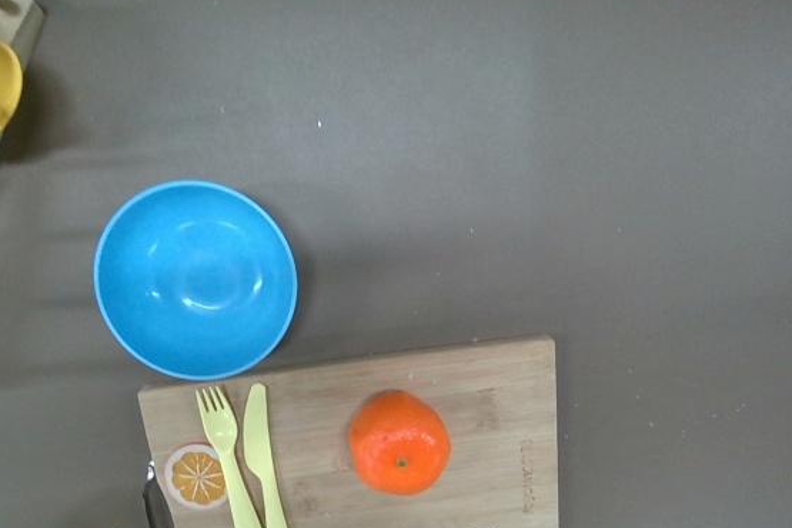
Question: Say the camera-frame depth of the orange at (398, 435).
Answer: The camera is 386 millimetres from the orange at (398, 435).

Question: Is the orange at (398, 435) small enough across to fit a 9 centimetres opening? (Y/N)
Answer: Y.

